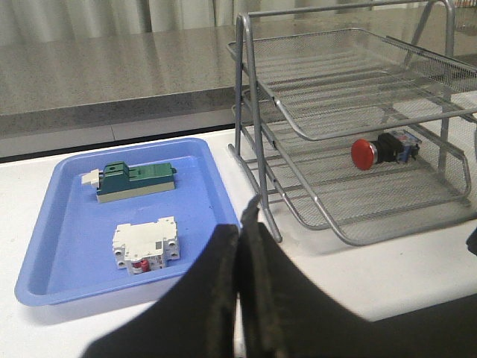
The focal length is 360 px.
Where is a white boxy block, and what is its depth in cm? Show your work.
Location: (146, 243)
Endpoints: (113, 251), (177, 241)
Size in the image = √((177 - 113)² + (251 - 241)²) = 65 px
Physical size ≈ 7.6 cm
Depth = focal length × physical size / size in the image = 360 × 7.6 / 65 = 42.1 cm
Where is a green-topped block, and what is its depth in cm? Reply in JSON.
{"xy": [133, 182], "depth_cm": 57.2}
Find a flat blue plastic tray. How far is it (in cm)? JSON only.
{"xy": [67, 224], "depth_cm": 53.3}
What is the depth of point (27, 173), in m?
0.67
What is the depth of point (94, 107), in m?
0.69
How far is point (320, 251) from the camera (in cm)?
46.8
